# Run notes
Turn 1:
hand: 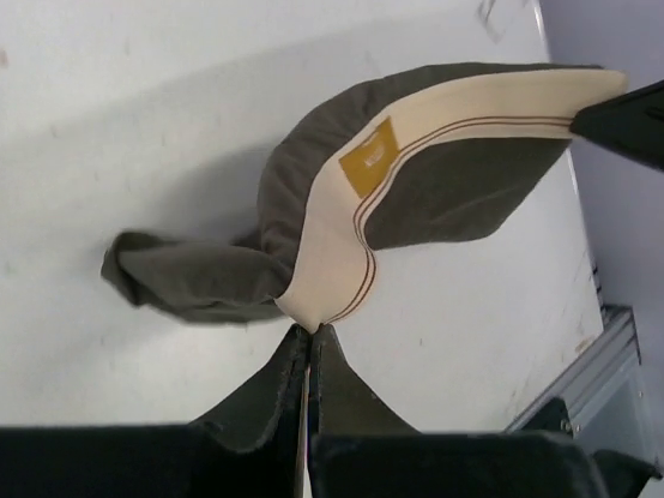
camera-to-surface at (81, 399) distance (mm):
305
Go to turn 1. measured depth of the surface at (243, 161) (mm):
356
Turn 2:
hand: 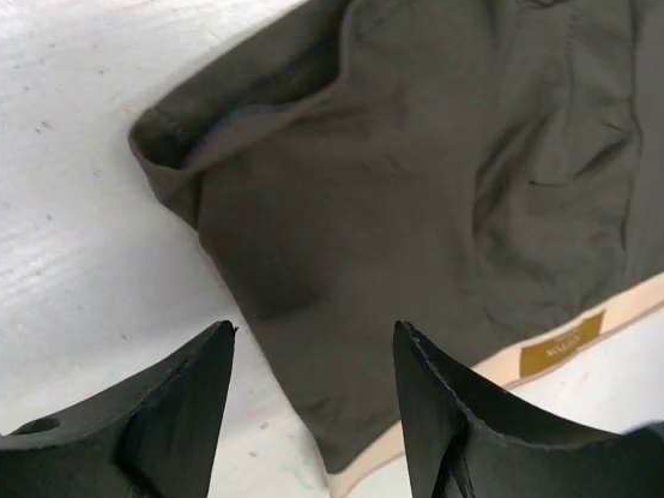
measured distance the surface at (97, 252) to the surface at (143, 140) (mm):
39
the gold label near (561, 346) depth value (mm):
259
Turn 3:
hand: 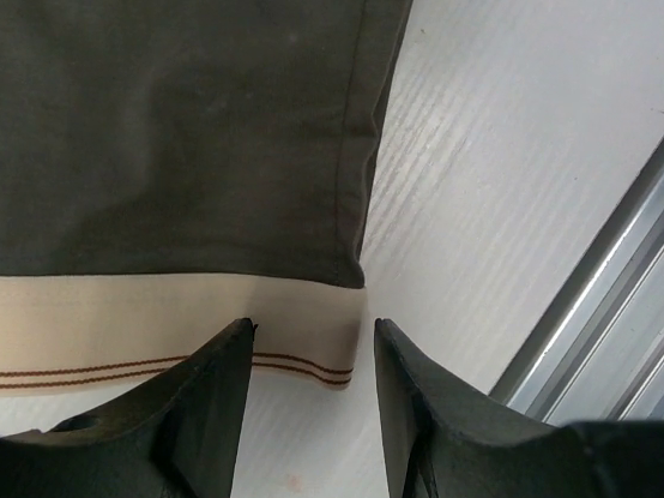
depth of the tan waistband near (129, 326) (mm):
145
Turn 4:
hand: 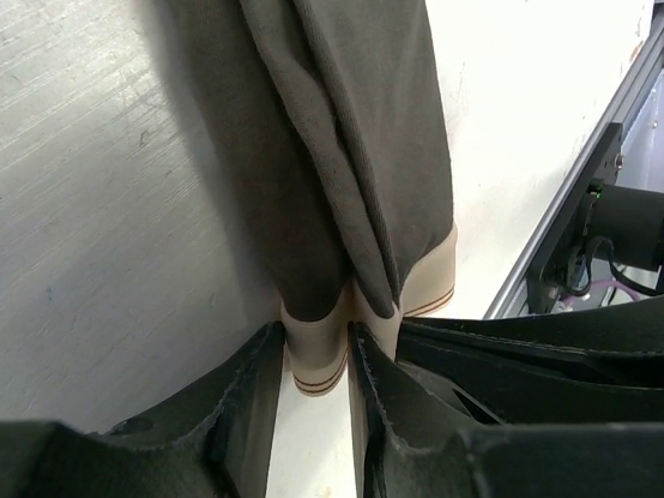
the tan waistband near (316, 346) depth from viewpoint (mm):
147
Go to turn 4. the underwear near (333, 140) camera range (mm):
117
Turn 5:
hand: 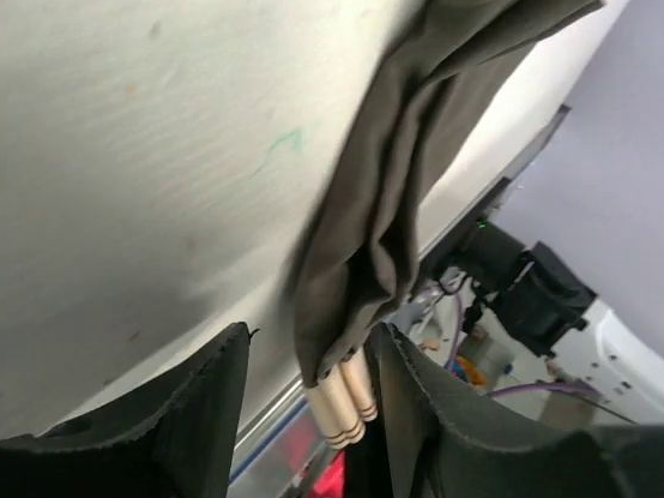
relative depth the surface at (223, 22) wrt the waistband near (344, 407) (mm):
-123
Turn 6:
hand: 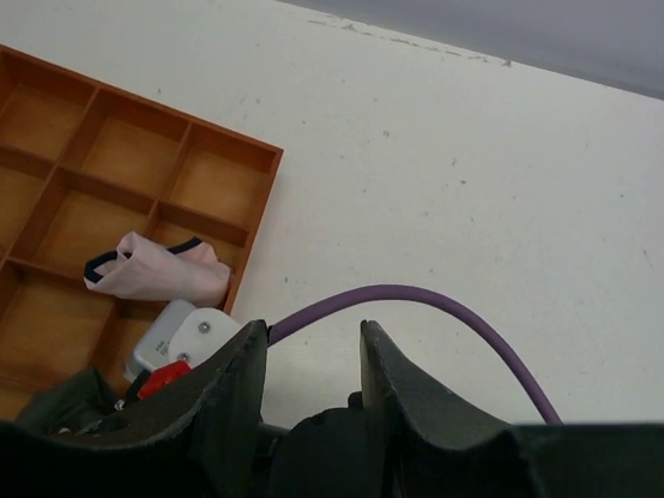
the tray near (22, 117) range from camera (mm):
440
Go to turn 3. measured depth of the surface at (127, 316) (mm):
145
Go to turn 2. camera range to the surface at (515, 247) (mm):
215
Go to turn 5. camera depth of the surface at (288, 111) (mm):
115
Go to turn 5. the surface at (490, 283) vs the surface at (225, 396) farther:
surface at (490, 283)
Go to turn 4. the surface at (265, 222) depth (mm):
128
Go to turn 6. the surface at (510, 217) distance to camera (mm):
564
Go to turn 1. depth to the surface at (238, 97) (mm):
352
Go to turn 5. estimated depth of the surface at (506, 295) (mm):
484
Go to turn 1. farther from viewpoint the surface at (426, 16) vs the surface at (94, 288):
surface at (426, 16)
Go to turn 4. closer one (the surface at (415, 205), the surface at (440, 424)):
surface at (440, 424)
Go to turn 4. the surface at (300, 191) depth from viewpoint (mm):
127
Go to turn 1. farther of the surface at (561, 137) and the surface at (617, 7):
surface at (617, 7)
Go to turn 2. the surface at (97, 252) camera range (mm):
149
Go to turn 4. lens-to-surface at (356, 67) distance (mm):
123
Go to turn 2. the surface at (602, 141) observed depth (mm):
207
